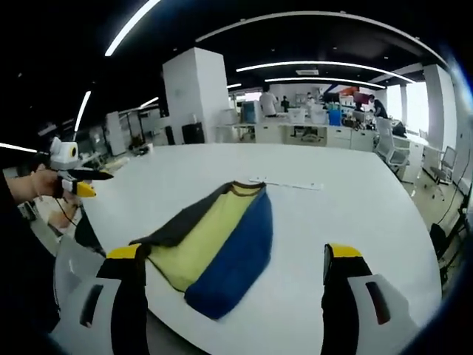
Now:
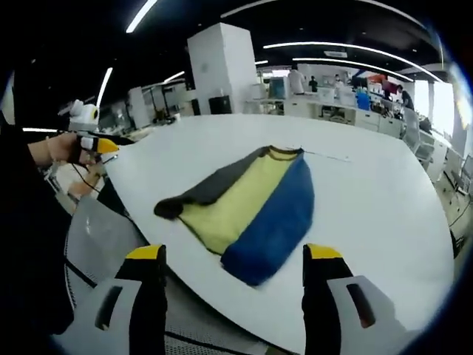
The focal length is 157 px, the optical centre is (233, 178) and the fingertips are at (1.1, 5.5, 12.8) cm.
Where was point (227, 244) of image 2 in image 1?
[189, 283]
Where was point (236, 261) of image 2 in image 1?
[198, 298]
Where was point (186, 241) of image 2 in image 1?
[155, 279]
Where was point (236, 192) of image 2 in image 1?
[198, 233]
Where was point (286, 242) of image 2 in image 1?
[243, 280]
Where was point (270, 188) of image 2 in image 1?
[230, 228]
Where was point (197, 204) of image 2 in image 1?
[163, 246]
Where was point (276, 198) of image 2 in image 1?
[235, 237]
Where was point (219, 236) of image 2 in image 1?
[182, 276]
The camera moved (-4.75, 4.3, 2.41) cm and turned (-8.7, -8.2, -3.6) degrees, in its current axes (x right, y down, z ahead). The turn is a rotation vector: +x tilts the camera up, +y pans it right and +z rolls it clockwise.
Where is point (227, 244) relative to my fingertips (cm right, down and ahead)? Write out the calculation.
Same point in image 1: (189, 283)
Lens distortion: too large to triangulate
Depth ≈ 26.2 cm
Right of the camera ≈ -1.1 cm
Down from the camera ≈ 11.8 cm
Offset = (right, down, depth) - fingertips = (-1.1, 11.8, 26.2) - (1.1, 5.5, 12.8) = (-2.2, 6.3, 13.4) cm
Would closing now pinch that exact spot? no
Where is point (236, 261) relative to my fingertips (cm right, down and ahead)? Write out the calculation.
Same point in image 1: (198, 298)
Lens distortion: too large to triangulate
Depth ≈ 22.0 cm
Right of the camera ≈ 0.5 cm
Down from the camera ≈ 12.9 cm
Offset = (right, down, depth) - fingertips = (0.5, 12.9, 22.0) - (1.1, 5.5, 12.8) = (-0.6, 7.4, 9.2) cm
Would closing now pinch that exact spot? no
